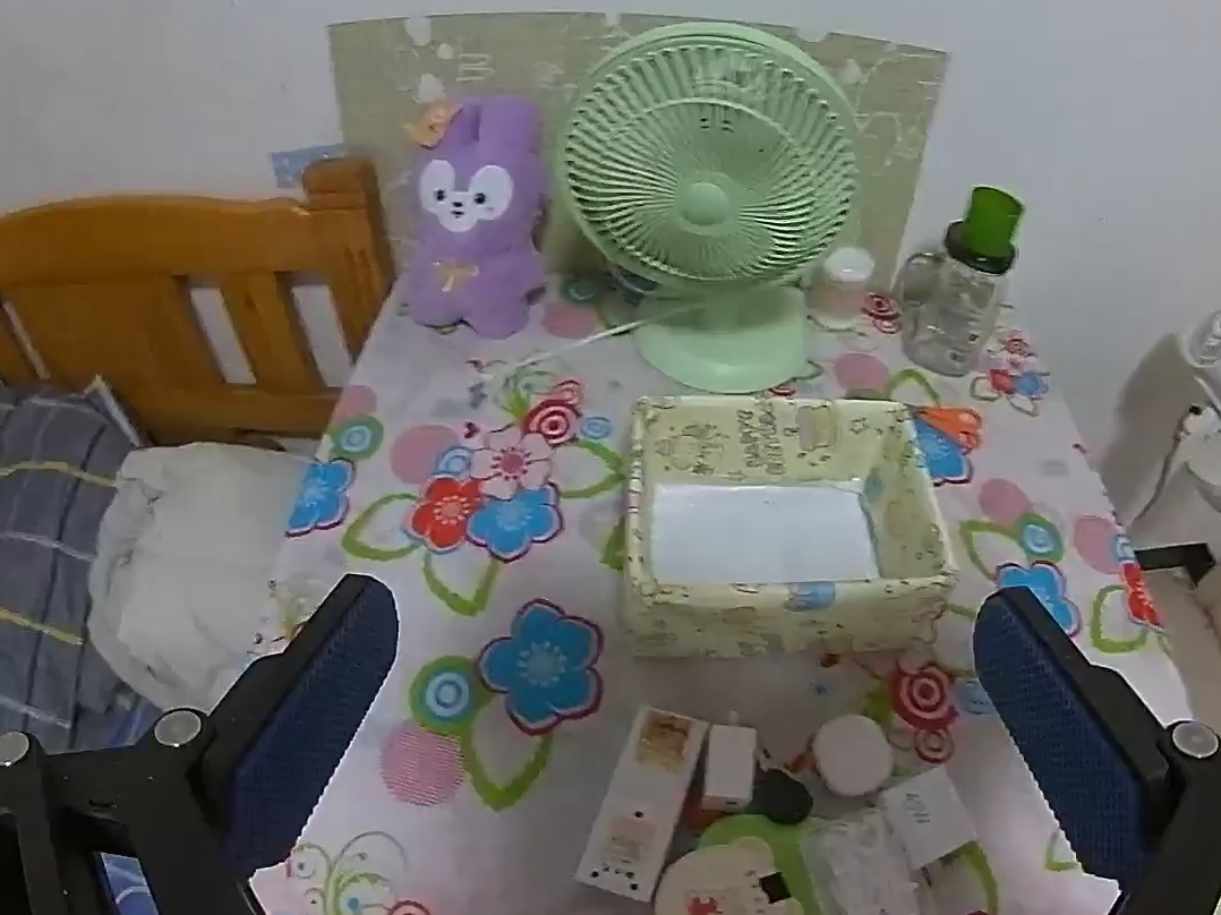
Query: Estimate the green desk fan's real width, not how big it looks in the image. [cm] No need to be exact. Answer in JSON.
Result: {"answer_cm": 21}
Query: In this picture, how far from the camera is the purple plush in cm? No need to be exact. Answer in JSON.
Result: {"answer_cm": 59}
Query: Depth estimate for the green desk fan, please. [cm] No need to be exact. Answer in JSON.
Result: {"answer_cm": 42}
